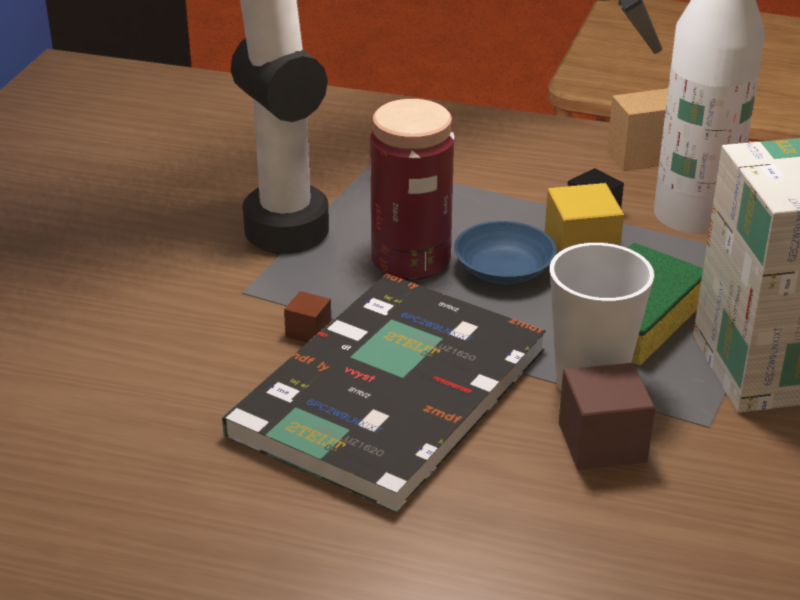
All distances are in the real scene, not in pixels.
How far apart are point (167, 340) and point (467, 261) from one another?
0.271 meters

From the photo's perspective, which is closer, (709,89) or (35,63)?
(709,89)

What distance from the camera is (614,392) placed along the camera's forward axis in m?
1.026

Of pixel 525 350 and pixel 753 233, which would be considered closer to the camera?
pixel 753 233

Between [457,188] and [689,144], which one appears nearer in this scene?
[689,144]

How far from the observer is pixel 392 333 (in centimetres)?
114.0

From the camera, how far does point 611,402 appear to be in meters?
1.017

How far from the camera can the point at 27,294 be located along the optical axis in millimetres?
1220

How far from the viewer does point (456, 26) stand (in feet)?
11.398

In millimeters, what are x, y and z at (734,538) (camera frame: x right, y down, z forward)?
(232, 165, 980)

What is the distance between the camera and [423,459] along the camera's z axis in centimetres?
101.6

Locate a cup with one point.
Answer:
[595,319]

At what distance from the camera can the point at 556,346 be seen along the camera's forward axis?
1091mm

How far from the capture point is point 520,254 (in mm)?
1263

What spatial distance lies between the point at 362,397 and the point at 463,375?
82mm

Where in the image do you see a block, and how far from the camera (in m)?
(306,316), 1.148 m

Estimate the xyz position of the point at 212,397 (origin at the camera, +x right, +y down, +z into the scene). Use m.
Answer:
(-0.147, 0.076, 1.106)

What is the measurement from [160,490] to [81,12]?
5.052 feet

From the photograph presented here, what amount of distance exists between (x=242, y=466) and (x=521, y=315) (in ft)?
0.948
